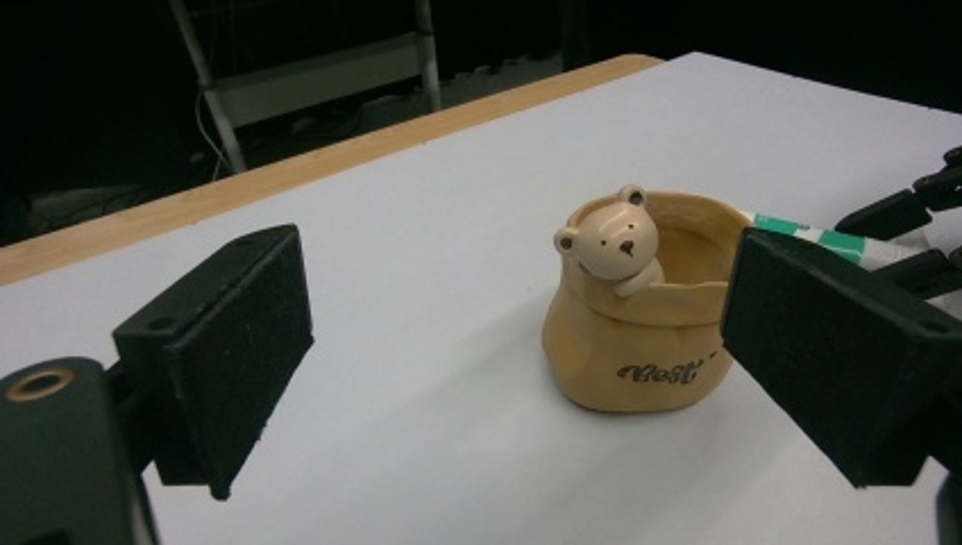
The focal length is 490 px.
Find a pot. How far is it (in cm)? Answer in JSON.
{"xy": [643, 330], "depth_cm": 18.8}
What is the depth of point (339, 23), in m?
1.894
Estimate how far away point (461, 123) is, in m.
0.524
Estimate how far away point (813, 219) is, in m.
0.336
